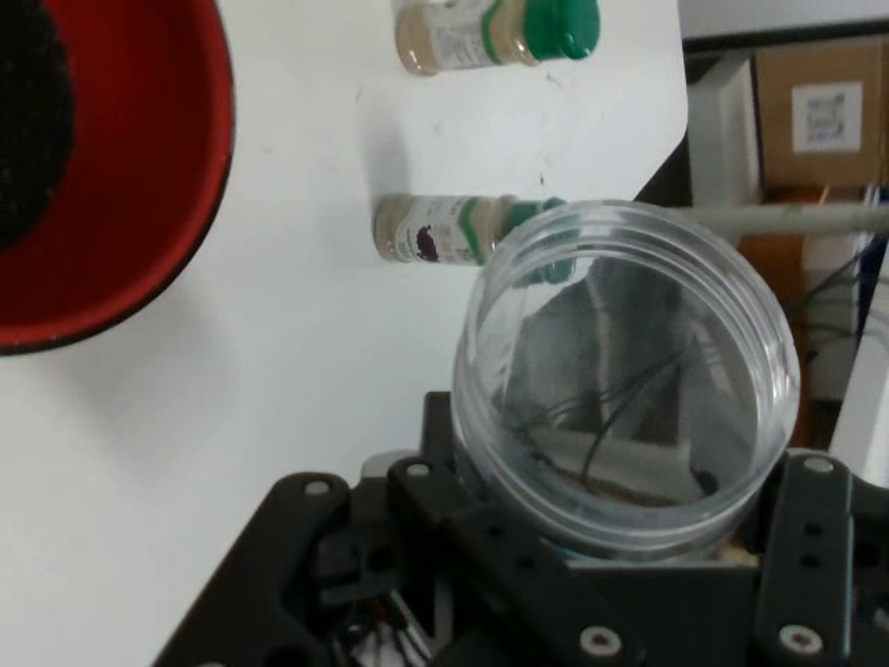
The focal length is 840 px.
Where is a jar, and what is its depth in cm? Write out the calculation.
Pixel: (464, 34)
Edges: (396, 42), (599, 22)
Size in the image = √((599 - 396)² + (42 - 22)²) = 204 px
Actual size ≈ 10.7 cm
Depth = focal length · actual size / size in the image = 840 · 10.7 / 204 = 44.1 cm
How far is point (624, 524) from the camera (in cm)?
14.3
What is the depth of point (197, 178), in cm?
28.0
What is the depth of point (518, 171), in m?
0.560
